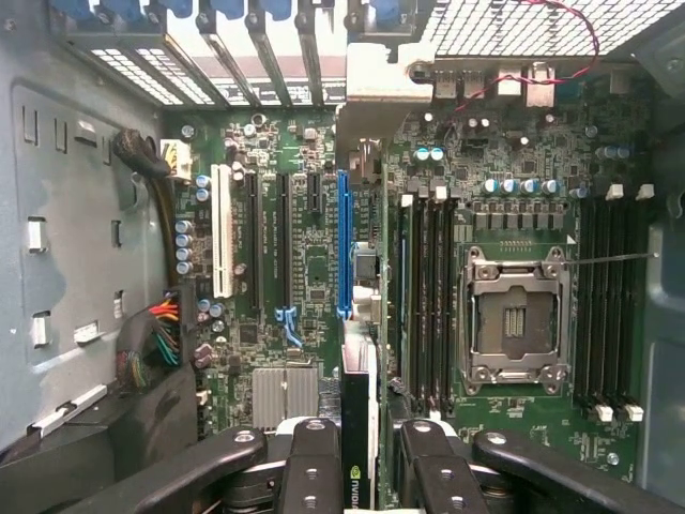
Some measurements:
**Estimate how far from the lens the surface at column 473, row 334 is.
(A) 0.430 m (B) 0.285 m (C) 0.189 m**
(B)

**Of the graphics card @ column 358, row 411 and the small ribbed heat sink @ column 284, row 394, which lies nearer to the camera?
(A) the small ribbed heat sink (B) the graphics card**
(B)

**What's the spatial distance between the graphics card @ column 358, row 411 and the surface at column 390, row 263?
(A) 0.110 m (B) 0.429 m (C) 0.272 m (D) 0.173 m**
(D)

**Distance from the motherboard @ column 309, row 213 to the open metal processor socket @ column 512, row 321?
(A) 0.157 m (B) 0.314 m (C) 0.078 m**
(A)

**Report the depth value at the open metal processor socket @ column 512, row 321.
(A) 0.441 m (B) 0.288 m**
(B)

